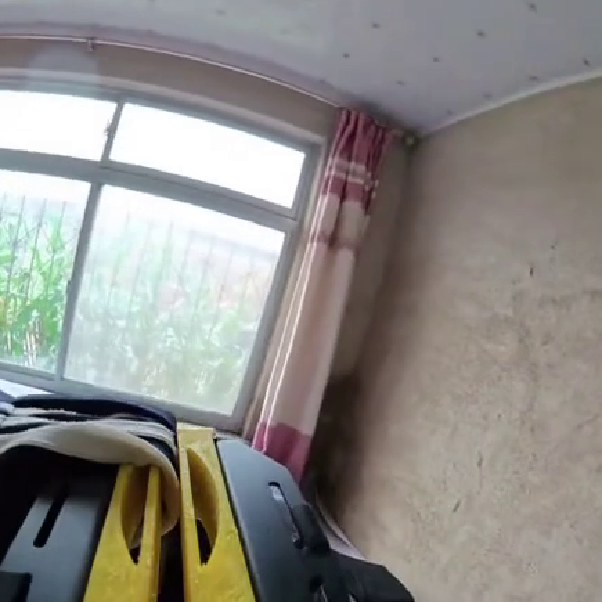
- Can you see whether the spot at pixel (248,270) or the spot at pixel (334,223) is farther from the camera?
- the spot at pixel (248,270)
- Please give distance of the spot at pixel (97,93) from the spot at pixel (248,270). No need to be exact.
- 5 feet
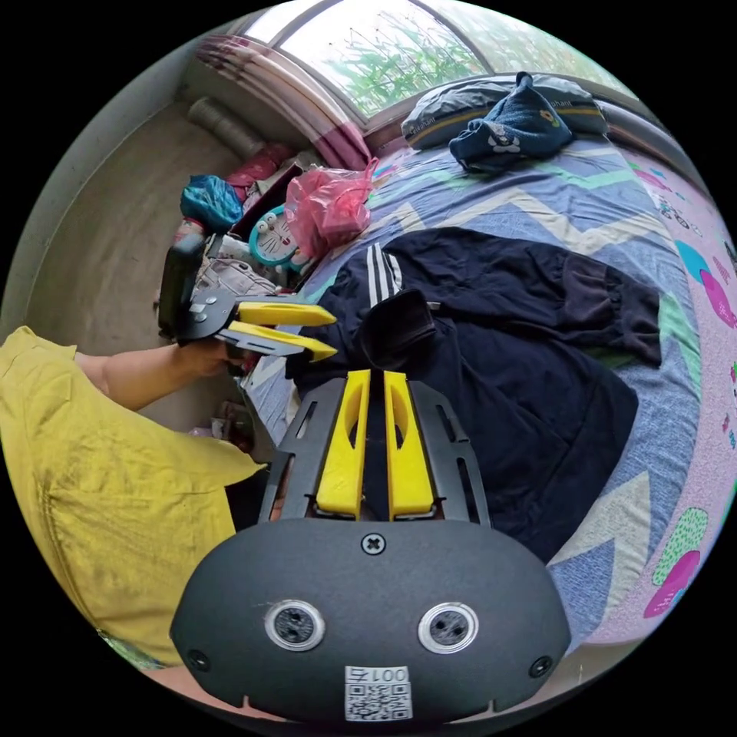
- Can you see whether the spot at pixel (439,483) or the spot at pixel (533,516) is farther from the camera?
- the spot at pixel (533,516)
